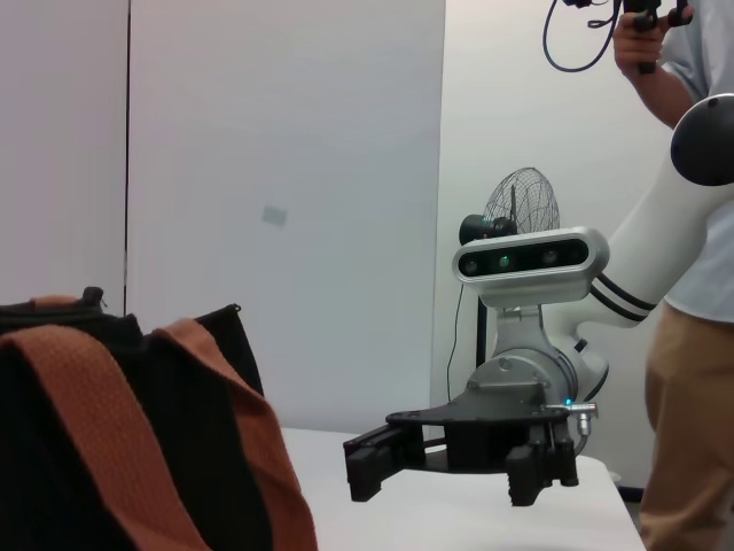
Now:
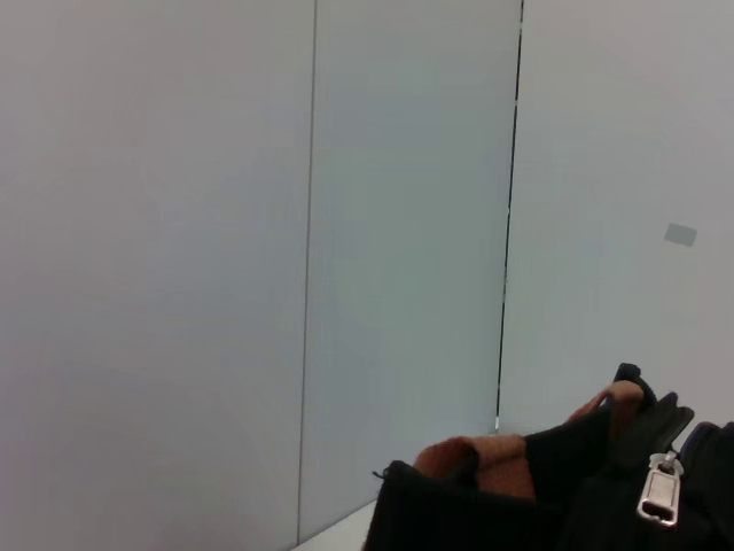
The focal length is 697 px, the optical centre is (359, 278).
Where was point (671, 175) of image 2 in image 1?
[265, 163]
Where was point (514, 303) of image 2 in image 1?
[135, 286]
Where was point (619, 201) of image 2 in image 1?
[224, 186]
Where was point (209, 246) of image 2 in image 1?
out of view
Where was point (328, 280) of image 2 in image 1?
out of view
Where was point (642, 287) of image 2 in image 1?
[246, 264]
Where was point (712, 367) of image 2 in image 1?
[304, 332]
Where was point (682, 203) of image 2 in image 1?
[275, 189]
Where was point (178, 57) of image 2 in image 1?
out of view
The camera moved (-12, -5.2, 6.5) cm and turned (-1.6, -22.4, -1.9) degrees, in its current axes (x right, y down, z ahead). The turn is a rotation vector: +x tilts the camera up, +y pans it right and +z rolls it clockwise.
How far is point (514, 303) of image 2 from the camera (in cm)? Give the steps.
Same point in image 1: (135, 286)
Lens distortion: small
Without the rotation = (135, 286) rotated by (1.6, 22.4, 1.9) degrees = (415, 264)
Disparity in x = 415 − 514 = -99 px
Pixels from centre = 415 − 359 = 56 px
Depth = (focal length × move right − pixels from centre × move ahead) / disparity = (697 × (-12) − 56 × 6.5) / (-99) = (-8364 − 364) / (-99) = -8728 / (-99) = 88.2 cm
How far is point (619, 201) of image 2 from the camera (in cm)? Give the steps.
Same point in image 1: (224, 186)
Lens distortion: small
Without the rotation = (224, 186) rotated by (1.6, 22.4, 1.9) degrees = (504, 166)
Disparity in x = 504 − 619 = -115 px
Pixels from centre = 504 − 359 = 145 px
Depth = (focal length × move right − pixels from centre × move ahead) / disparity = (697 × (-12) − 145 × 6.5) / (-115) = (-8364 − 942.5) / (-115) = -9306.5 / (-115) = 80.9 cm
